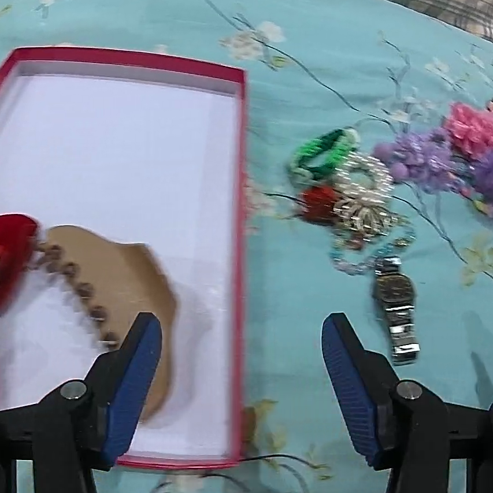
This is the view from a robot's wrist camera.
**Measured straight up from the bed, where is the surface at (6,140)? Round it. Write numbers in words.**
zero centimetres

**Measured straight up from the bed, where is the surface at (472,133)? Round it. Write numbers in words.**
six centimetres

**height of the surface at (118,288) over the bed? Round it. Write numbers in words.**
three centimetres

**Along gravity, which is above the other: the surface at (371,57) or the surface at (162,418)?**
the surface at (371,57)

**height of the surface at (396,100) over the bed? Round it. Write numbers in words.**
two centimetres

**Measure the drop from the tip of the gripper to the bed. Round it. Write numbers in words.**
eight centimetres

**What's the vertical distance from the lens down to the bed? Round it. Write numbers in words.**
twenty centimetres

